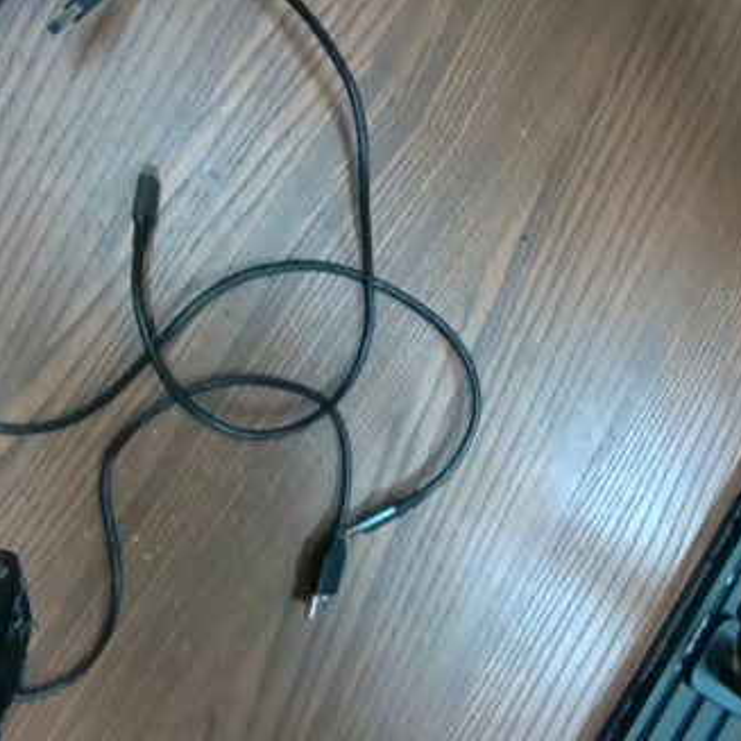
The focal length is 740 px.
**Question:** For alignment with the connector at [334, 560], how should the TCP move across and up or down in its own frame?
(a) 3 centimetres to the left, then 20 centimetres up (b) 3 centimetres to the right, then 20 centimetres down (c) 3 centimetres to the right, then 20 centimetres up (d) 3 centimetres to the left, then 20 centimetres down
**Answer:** d

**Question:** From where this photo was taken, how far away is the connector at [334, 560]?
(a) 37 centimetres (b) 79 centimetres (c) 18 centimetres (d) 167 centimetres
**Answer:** a

